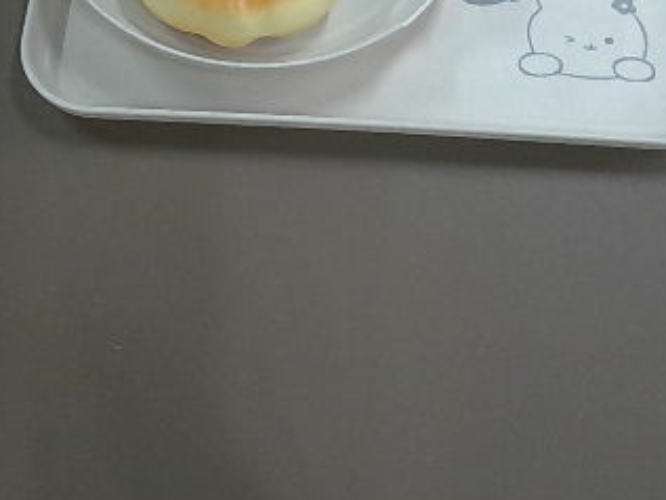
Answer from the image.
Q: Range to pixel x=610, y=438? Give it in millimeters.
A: 380 mm
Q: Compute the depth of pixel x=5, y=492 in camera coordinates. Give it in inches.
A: 14.2 in
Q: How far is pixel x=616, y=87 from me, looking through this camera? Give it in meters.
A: 0.429 m
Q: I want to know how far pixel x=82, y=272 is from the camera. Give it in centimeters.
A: 39.0 cm
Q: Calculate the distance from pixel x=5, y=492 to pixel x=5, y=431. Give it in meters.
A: 0.022 m
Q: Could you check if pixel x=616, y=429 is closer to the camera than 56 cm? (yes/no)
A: Yes
